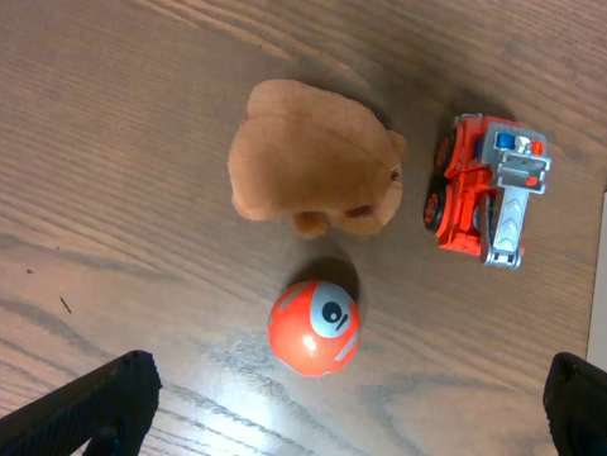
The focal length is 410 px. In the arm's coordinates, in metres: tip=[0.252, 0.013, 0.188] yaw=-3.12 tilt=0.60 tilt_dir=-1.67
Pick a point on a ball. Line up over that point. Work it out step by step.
Ball: pixel (312, 327)
Going straight down, the gripper lands at: (321, 321)
Gap right in the picture ≈ -0.005 m
Gap up in the picture ≈ -0.004 m
Picture right, in the arm's axes = (cos(yaw), sin(yaw)) = (cos(-3.12), sin(-3.12)) = (-1.000, -0.022)
Picture up, in the arm's axes = (-sin(yaw), cos(yaw)) = (0.022, -1.000)
Move = gap right × picture right + gap up × picture up = -0.005 × (-1.000, -0.022) + (-0.004) × (0.022, -1.000) = (0.005, 0.004) m
Goal = tip + move = (0.252, 0.013) + (0.005, 0.004) = (0.257, 0.017) m
Distance to move = √(0.005² + 0.004²) = 0.006 m
Lined up to begin with (within 0.02 m)? 0.006 < 0.02, so yes
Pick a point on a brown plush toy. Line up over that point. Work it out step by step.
Brown plush toy: pixel (315, 152)
Going straight down, the gripper lands at: (321, 321)
Gap right in the picture ≈ -0.007 m
Gap up in the picture ≈ 0.088 m
Picture right, in the arm's axes = (cos(yaw), sin(yaw)) = (cos(-3.12), sin(-3.12)) = (-1.000, -0.022)
Picture up, in the arm's axes = (-sin(yaw), cos(yaw)) = (0.022, -1.000)
Move = gap right × picture right + gap up × picture up = -0.007 × (-1.000, -0.022) + 0.088 × (0.022, -1.000) = (0.009, -0.088) m
Goal = tip + move = (0.252, 0.013) + (0.009, -0.088) = (0.261, -0.075) m
Distance to move = √(0.009² + (-0.088)²) = 0.088 m
Lined up to begin with (within 0.02 m)? 0.088 ≥ 0.02, so no
